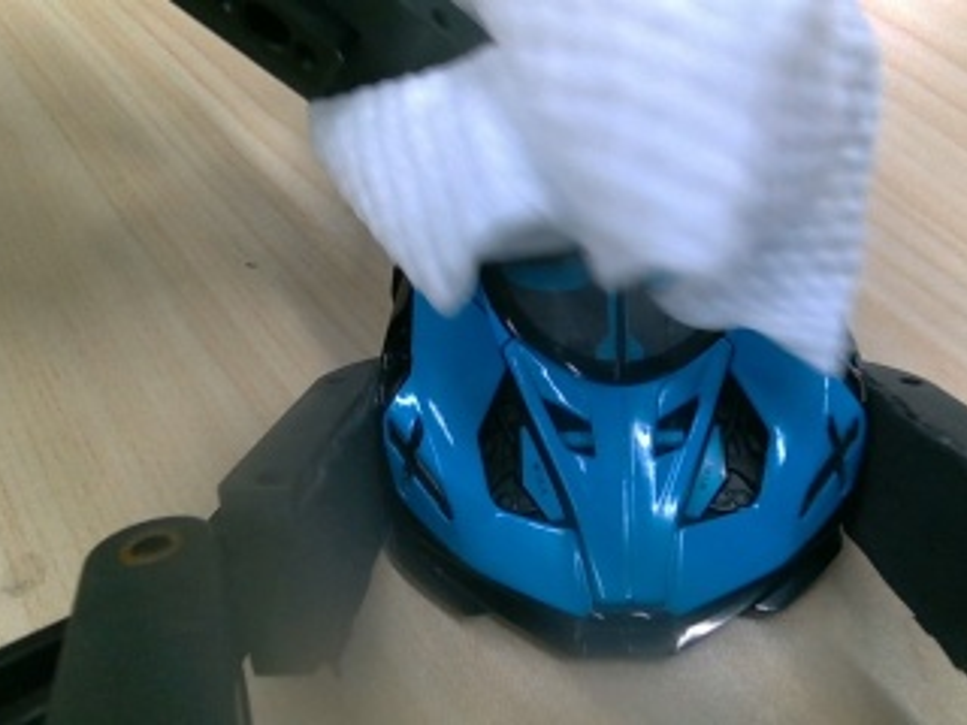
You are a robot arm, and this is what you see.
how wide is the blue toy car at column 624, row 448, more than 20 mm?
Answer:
Yes.
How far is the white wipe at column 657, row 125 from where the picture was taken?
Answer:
~0.070 m.
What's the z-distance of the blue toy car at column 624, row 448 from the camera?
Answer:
~0.077 m.
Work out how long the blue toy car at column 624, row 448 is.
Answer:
~0.059 m.
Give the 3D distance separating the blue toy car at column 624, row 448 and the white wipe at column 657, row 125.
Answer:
~0.036 m.
